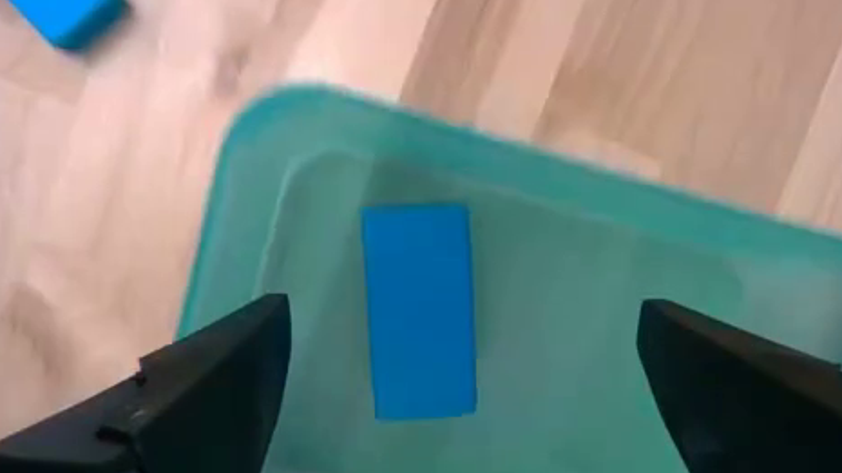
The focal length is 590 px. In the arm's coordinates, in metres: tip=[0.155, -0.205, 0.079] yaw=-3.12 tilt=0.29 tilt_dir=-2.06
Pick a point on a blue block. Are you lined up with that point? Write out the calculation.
Blue block: at (417, 250)
Where the gripper would land: (416, 275)
Error right in the picture: about 0.000 m
Error up in the picture: about 0.007 m
Picture right, in the arm's axes = (cos(yaw), sin(yaw)) = (cos(-3.12), sin(-3.12)) = (-1.000, -0.022)
Picture up, in the arm's axes = (-sin(yaw), cos(yaw)) = (0.022, -1.000)
Move = error right * picture right + error up * picture up = 0.000 * (-1.000, -0.022) + 0.007 * (0.022, -1.000) = (0.000, -0.007) m
Target = tip + move = (0.155, -0.205) + (0.000, -0.007) = (0.155, -0.212) m
Distance to move = sqrt(0.000^2 + (-0.007)^2) = 0.007 m
Lined up (within 0.02 m)? 0.007 < 0.02, so yes
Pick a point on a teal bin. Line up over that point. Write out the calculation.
Teal bin: at (545, 472)
Where the gripper would land: (416, 275)
Error right in the picture: about 0.051 m
Error up in the picture: about -0.078 m
Picture right, in the arm's axes = (cos(yaw), sin(yaw)) = (cos(-3.12), sin(-3.12)) = (-1.000, -0.022)
Picture up, in the arm's axes = (-sin(yaw), cos(yaw)) = (0.022, -1.000)
Move = error right * picture right + error up * picture up = 0.051 * (-1.000, -0.022) + (-0.078) * (0.022, -1.000) = (-0.053, 0.077) m
Target = tip + move = (0.155, -0.205) + (-0.053, 0.077) = (0.102, -0.128) m
Distance to move = sqrt((-0.053)^2 + 0.077^2) = 0.093 m
Lined up already (within 0.02 m)? 0.093 >= 0.02, so no
